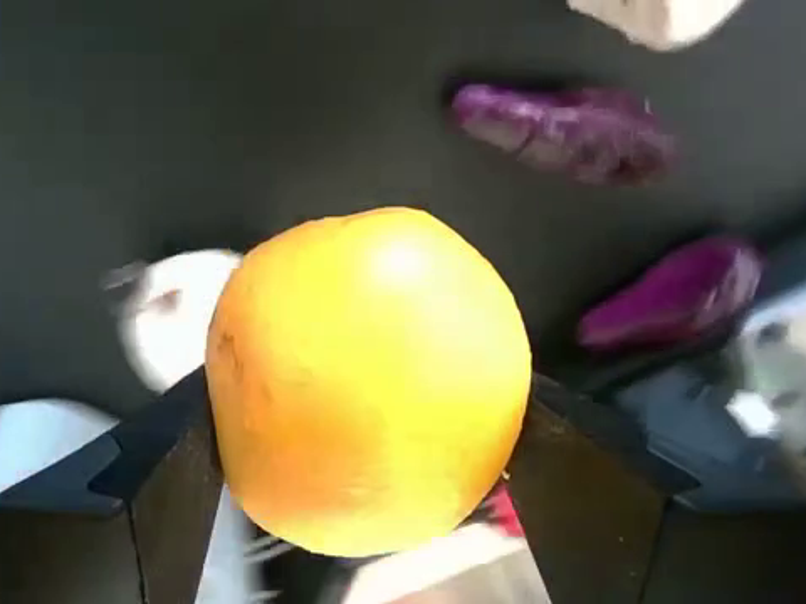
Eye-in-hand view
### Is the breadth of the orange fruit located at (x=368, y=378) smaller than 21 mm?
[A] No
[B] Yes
A

